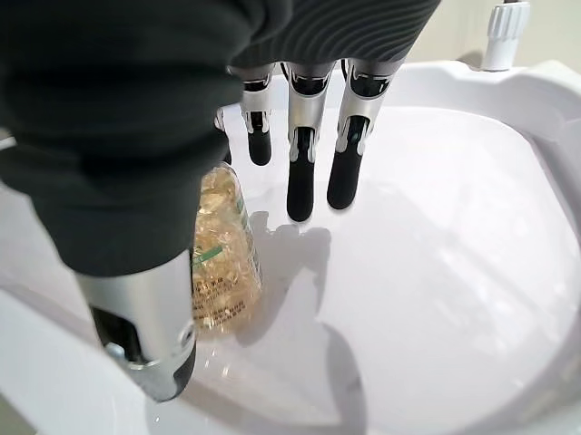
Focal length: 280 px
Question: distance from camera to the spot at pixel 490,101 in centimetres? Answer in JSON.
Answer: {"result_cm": 33.1}

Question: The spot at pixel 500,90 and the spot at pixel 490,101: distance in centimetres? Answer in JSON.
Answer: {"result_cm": 1.5}

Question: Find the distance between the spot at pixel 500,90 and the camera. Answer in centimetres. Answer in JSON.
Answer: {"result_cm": 32.0}

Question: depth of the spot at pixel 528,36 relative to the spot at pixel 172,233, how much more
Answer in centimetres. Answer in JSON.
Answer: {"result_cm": 25.1}

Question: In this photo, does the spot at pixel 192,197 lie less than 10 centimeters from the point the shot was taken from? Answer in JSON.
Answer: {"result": true}

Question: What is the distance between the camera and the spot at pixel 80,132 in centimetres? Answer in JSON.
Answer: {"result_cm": 4.4}

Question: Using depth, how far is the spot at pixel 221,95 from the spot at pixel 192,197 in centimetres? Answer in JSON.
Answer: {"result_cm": 2.2}

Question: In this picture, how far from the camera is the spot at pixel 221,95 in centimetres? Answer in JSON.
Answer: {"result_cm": 5.5}

